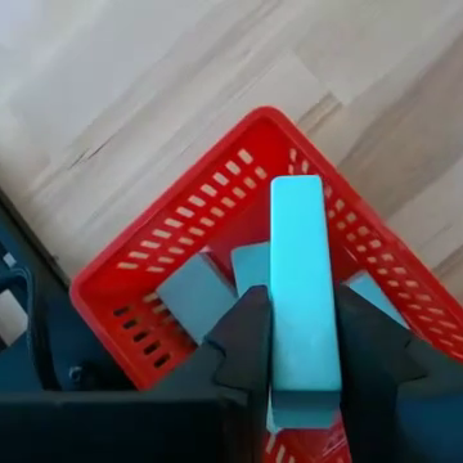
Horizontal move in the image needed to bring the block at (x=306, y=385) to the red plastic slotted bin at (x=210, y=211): left.
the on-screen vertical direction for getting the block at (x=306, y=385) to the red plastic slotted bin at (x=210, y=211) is up
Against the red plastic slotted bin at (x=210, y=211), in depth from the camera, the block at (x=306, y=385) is closer.
